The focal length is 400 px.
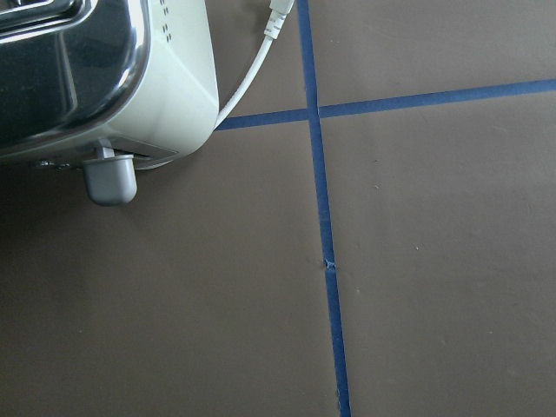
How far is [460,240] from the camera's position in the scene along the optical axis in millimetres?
345

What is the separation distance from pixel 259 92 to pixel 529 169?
0.236m

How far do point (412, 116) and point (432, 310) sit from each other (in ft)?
0.549

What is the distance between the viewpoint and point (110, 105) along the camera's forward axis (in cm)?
17.2

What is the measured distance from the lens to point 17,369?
37.7 centimetres

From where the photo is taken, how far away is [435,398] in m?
0.356

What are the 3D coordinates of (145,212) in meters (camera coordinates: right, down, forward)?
(-0.118, 0.001, 0.359)

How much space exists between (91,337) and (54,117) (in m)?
0.266

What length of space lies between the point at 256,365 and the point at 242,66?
0.862 ft

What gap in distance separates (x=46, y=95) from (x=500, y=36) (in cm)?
33.6

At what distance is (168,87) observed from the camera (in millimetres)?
209

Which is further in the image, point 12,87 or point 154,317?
point 154,317

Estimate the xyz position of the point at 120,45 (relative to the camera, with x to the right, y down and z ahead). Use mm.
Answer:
(-65, -68, 167)

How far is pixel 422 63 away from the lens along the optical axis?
0.336 metres

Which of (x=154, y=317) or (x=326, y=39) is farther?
(x=154, y=317)

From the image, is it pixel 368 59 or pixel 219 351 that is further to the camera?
pixel 219 351

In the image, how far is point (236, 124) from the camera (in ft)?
1.145

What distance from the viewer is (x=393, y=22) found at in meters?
0.334

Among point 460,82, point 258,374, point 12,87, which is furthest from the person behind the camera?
point 258,374

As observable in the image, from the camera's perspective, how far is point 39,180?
363 mm

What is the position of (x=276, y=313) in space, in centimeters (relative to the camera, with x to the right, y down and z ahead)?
(-0.2, 9.1, 35.9)

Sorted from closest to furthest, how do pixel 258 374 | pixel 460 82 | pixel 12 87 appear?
pixel 12 87
pixel 460 82
pixel 258 374

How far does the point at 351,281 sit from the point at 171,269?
16.0 cm
